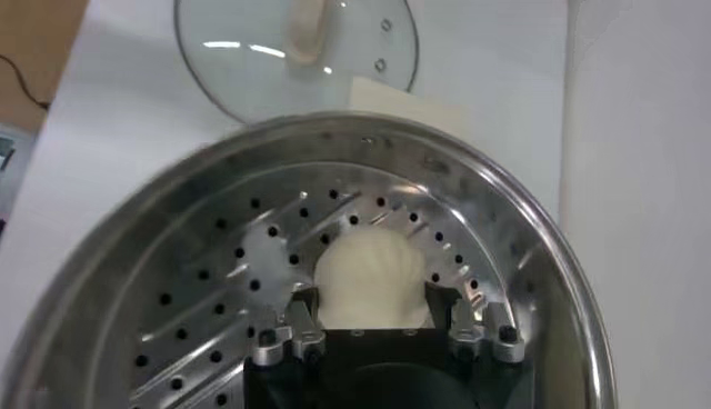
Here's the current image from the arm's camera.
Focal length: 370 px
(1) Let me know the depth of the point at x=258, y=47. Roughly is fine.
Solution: It's 0.41 m away.
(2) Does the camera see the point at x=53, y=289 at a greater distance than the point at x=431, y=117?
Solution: Nope.
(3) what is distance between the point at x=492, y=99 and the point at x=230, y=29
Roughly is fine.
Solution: About 0.33 m, straight-line.
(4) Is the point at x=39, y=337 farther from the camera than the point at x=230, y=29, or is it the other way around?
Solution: The point at x=230, y=29 is further away.
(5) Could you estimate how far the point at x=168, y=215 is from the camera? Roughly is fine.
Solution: Estimated at 0.19 m.
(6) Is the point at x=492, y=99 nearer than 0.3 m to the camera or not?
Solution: Nope.
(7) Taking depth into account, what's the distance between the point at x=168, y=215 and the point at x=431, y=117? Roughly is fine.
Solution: It's about 0.16 m.
